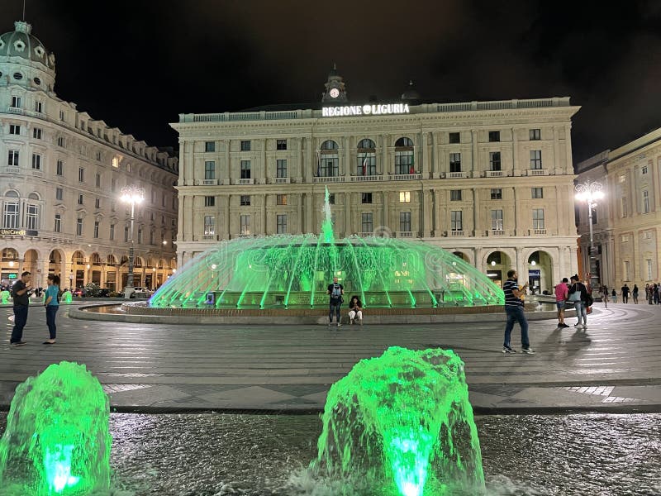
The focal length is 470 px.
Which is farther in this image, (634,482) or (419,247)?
(419,247)

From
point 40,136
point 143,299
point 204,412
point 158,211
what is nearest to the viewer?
point 204,412

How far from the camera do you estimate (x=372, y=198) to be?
52594 mm

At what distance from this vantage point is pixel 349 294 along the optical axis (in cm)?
1867

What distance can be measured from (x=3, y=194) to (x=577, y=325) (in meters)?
49.8

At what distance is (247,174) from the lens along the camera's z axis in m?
54.5

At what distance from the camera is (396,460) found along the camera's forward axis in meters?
3.15

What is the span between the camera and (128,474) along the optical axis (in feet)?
11.2

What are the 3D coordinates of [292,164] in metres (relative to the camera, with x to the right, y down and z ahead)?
(-4.38, -9.56, 53.62)

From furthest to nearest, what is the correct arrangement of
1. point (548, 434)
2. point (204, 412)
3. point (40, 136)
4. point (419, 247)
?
point (40, 136) > point (419, 247) > point (204, 412) > point (548, 434)

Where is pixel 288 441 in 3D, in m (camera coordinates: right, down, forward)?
(-0.38, 1.74, 4.24)

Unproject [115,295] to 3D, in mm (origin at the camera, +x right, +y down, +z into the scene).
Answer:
(-20167, 4451, 44094)

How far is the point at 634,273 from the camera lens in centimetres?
4962

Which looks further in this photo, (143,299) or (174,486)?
(143,299)

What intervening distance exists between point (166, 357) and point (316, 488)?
6.46 meters

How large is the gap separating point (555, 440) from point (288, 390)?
323 cm

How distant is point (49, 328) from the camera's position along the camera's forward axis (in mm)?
10734

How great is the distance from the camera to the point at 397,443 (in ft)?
10.5

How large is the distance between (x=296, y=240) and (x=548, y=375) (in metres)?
13.6

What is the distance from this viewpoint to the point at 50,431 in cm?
321

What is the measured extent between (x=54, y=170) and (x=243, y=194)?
19334 mm

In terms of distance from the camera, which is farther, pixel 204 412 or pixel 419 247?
pixel 419 247

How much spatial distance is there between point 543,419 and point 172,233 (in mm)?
70569
